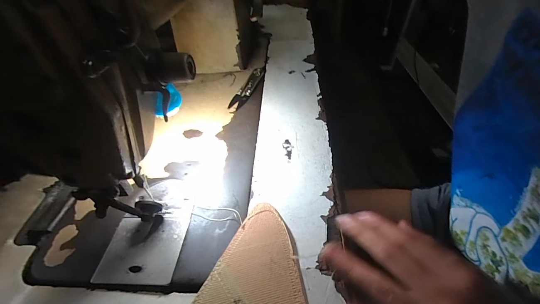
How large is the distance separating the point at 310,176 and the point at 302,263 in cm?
8.7

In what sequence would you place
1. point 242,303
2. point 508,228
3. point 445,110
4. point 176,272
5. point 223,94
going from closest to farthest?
point 242,303
point 176,272
point 508,228
point 223,94
point 445,110

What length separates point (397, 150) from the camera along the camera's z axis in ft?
5.698

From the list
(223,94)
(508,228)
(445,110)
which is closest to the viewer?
(508,228)

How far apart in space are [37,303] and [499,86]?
0.392m

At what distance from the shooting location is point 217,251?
0.202 meters

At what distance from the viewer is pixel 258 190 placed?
0.241 m

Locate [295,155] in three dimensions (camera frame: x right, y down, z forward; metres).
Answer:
(0.027, 0.004, 0.271)

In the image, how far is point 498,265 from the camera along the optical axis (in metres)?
0.222

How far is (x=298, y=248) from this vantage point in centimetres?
19.8

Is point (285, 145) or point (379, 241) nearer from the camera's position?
point (379, 241)

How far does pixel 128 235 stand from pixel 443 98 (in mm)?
1434

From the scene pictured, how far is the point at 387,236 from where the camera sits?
18.3 cm

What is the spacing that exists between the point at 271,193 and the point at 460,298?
0.492 ft

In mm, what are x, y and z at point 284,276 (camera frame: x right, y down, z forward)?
(10, 91, 181)

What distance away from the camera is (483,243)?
237 millimetres

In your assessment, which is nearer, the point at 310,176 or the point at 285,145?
the point at 310,176

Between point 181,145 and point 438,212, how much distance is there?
1.267 ft

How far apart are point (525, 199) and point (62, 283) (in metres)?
0.360

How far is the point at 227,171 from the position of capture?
264mm

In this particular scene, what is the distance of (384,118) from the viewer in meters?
1.798

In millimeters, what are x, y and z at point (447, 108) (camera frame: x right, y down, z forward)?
(856, -212, 1206)
